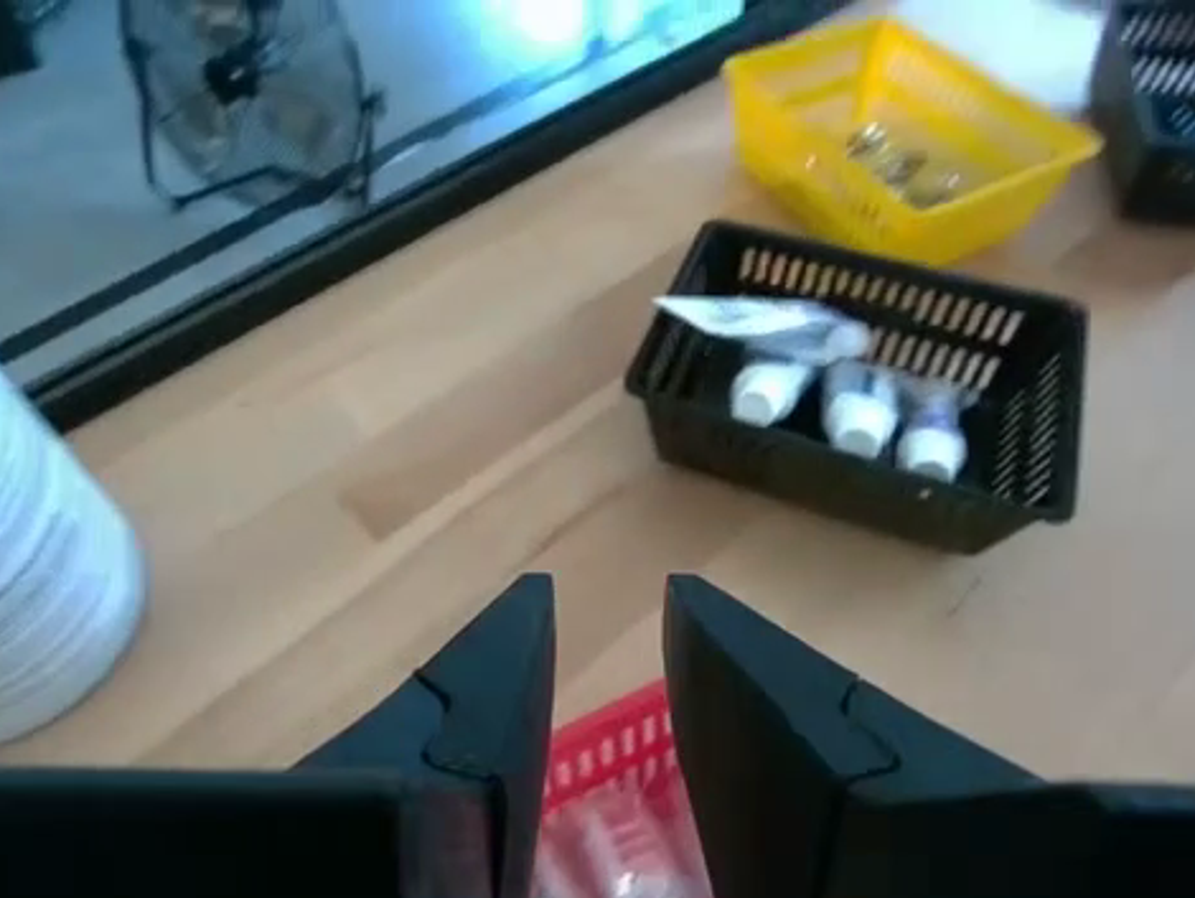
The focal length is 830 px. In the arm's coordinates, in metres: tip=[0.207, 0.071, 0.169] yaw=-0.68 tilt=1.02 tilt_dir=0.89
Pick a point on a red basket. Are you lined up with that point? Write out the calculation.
Red basket: at (614, 746)
Going straight down, the gripper lands at: (566, 870)
Error right in the picture ≈ 0.014 m
Error up in the picture ≈ 0.031 m
Picture right, in the arm's axes = (cos(yaw), sin(yaw)) = (cos(-0.68), sin(-0.68)) = (0.778, -0.629)
Picture up, in the arm's axes = (-sin(yaw), cos(yaw)) = (0.629, 0.778)
Move = error right × picture right + error up × picture up = 0.014 × (0.778, -0.629) + 0.031 × (0.629, 0.778) = (0.030, 0.015) m
Target = tip + move = (0.207, 0.071) + (0.030, 0.015) = (0.237, 0.086) m
Distance to move = √(0.030² + 0.015²) = 0.034 m
Lined up (within 0.02 m)? 0.034 ≥ 0.02, so no
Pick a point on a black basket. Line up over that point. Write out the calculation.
Black basket: at (969, 331)
Going straight down, the gripper lands at: (566, 870)
Error right in the picture ≈ 0.175 m
Error up in the picture ≈ 0.205 m
Picture right, in the arm's axes = (cos(yaw), sin(yaw)) = (cos(-0.68), sin(-0.68)) = (0.778, -0.629)
Picture up, in the arm's axes = (-sin(yaw), cos(yaw)) = (0.629, 0.778)
Move = error right × picture right + error up × picture up = 0.175 × (0.778, -0.629) + 0.205 × (0.629, 0.778) = (0.265, 0.049) m
Target = tip + move = (0.207, 0.071) + (0.265, 0.049) = (0.472, 0.120) m
Distance to move = √(0.265² + 0.049²) = 0.269 m
Lined up before the move (within 0.02 m)? 0.269 ≥ 0.02, so no
